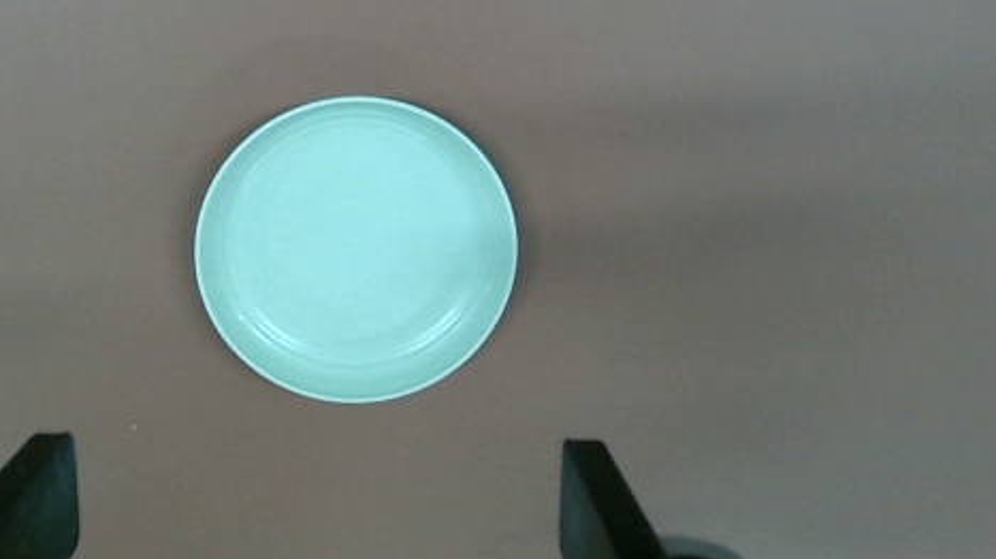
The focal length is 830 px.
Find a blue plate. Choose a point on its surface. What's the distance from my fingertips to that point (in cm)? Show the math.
Where the fingertips would meet: at (326, 457), depth ≈ 16.4 cm
Blue plate: at (355, 233), depth ≈ 52.7 cm
Ahead = object depth − fingertip depth = 52.7 − 16.4 = 36.3 cm
Right of the fingertips ≈ -0.6 cm
Down from the fingertips ≈ -1.1 cm
Distance = √(ahead² + right² + down²) = √(36.3² + (-0.6)² + (-1.1)²) = 36.3 cm
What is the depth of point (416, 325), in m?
0.540
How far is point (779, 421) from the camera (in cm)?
57.3
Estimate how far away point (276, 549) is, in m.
0.579
